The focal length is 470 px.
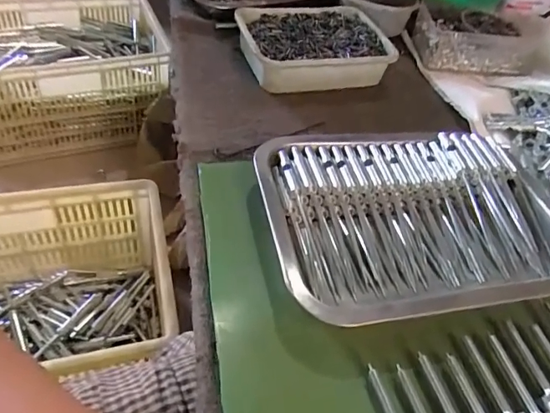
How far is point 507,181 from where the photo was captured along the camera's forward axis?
0.422 meters

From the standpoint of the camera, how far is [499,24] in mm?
652

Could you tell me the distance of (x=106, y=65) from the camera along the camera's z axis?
1.024 metres

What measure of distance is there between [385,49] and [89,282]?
68.2 centimetres

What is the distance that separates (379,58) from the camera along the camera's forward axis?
0.528 meters

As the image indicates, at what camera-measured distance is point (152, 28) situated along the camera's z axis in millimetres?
1179

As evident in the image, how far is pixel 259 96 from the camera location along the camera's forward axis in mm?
533

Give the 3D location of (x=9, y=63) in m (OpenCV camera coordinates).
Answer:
(-0.584, -0.318, 1.054)

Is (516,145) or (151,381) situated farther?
(516,145)

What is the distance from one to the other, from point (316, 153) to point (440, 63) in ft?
0.960

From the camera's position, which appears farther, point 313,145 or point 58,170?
point 58,170

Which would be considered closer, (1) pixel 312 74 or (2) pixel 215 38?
(1) pixel 312 74

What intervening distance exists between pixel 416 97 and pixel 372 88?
0.205 feet

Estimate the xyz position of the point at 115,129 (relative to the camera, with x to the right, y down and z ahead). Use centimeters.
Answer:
(-38.9, -19.1, 116.3)

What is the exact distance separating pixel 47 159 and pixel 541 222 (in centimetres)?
107.8

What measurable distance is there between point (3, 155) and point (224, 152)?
85.2 cm

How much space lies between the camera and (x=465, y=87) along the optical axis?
22.84 inches

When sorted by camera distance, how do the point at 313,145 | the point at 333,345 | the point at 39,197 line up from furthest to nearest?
the point at 39,197 → the point at 313,145 → the point at 333,345

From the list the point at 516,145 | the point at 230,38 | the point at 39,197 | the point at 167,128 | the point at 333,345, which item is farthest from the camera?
the point at 167,128

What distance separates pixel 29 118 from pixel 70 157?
132 mm

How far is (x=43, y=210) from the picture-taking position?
784 millimetres

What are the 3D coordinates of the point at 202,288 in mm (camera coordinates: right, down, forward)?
(-54, 61, 358)

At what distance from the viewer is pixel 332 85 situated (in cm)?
53.9
